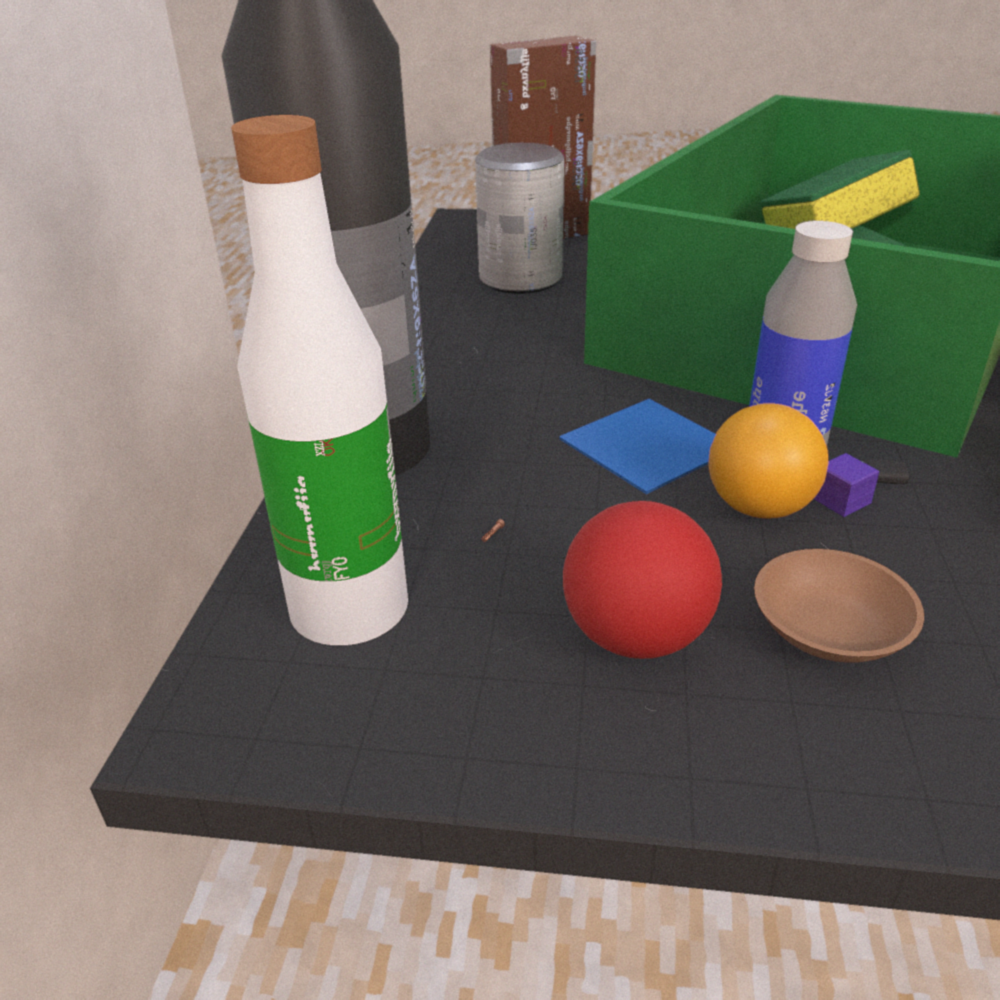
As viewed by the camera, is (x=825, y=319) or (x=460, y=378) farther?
(x=460, y=378)

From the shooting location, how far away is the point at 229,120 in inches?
152.70

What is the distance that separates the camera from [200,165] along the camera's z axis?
385.8 centimetres

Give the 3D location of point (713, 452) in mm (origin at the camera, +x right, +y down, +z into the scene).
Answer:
(117, -26, 499)

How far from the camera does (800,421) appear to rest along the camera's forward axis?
1.581 feet

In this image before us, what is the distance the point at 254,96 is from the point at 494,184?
1.092 ft

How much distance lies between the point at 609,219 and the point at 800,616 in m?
0.304

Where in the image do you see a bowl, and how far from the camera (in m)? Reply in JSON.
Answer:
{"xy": [838, 605], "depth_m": 0.447}

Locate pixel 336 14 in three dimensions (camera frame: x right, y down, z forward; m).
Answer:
(-0.076, -0.225, 0.421)

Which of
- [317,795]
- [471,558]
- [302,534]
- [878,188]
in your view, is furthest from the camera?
[878,188]

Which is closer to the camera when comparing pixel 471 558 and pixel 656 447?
pixel 471 558

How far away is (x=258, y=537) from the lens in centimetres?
51.0

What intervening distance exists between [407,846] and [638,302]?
40.1cm

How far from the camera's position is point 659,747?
38.3 centimetres

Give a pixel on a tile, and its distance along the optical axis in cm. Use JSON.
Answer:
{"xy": [644, 445], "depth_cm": 57.6}

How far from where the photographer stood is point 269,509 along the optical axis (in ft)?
1.338

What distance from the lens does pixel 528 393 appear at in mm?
641

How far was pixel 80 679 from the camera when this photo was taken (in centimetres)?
83.8

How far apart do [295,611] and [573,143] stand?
0.594 metres
